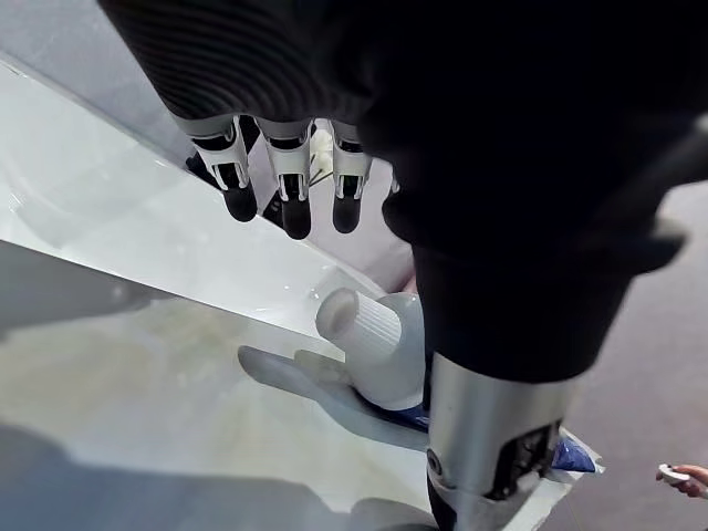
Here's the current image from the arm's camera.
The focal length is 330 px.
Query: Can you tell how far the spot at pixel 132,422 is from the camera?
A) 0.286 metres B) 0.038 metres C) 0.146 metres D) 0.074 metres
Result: D)
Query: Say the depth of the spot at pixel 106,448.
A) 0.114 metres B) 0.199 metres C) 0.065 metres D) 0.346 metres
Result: C)
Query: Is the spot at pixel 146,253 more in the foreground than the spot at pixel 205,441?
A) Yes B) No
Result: B)
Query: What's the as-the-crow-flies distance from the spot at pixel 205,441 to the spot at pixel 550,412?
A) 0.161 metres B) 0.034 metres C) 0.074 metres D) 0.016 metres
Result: C)
